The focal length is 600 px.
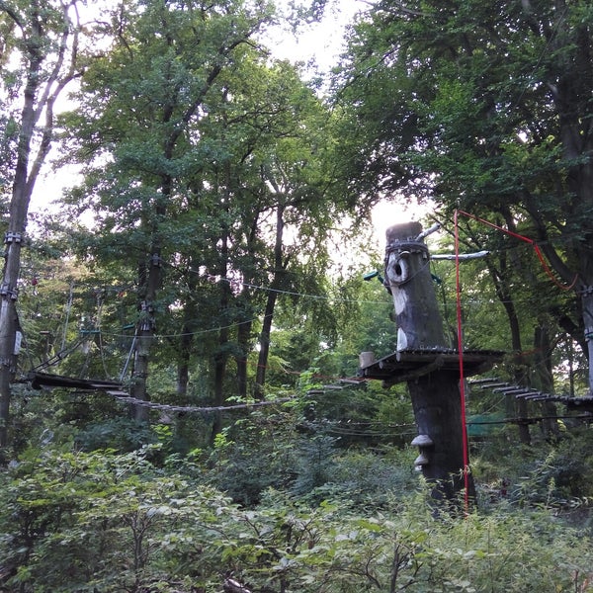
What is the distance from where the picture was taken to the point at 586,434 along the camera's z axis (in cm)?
1229

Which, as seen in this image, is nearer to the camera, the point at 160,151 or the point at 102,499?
the point at 102,499

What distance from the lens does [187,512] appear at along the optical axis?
308cm

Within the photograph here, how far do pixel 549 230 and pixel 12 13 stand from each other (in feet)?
43.6

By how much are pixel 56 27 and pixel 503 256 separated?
1298 centimetres

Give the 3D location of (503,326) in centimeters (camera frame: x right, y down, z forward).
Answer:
(644, 94, 1881)

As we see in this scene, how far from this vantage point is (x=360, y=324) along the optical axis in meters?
23.3

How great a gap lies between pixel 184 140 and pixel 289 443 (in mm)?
10821

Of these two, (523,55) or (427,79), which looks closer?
(523,55)

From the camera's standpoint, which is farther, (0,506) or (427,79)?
(427,79)

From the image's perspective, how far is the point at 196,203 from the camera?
19.2m

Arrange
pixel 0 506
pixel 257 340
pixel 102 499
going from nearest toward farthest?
pixel 102 499, pixel 0 506, pixel 257 340

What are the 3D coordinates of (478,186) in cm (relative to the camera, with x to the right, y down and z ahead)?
(333, -201, 1104)

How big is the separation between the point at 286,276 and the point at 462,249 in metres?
6.06

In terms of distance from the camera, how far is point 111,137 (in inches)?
715

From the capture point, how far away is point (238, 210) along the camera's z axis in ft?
58.9

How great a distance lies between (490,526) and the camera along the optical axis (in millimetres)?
2809

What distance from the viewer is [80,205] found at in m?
17.0

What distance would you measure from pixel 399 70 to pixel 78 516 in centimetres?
1256

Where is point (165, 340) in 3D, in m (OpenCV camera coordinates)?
(-4.06, 1.36, 18.75)

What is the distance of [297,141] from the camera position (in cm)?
2047

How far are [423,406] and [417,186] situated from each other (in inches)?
376

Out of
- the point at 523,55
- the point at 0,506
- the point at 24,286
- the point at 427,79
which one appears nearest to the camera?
the point at 0,506
